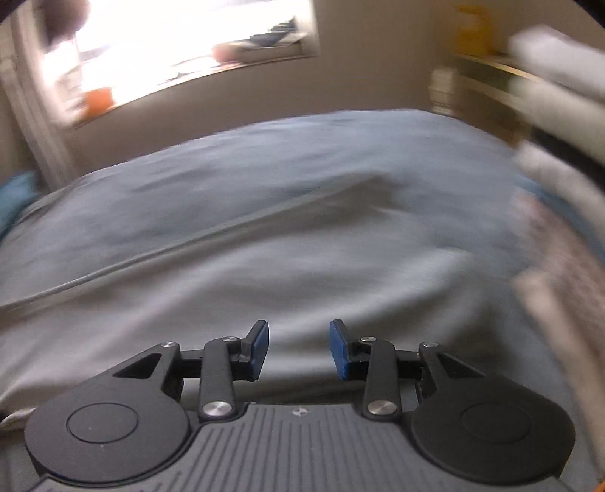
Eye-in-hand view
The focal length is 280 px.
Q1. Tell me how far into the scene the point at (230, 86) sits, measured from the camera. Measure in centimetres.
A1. 111.5

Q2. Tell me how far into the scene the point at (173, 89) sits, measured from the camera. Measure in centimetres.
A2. 108.7

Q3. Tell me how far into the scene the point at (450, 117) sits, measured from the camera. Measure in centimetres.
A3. 59.5

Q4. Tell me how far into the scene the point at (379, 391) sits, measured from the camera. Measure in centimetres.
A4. 6.6

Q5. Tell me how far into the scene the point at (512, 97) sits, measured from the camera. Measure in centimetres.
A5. 70.8

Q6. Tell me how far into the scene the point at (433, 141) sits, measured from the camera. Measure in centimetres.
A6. 47.5

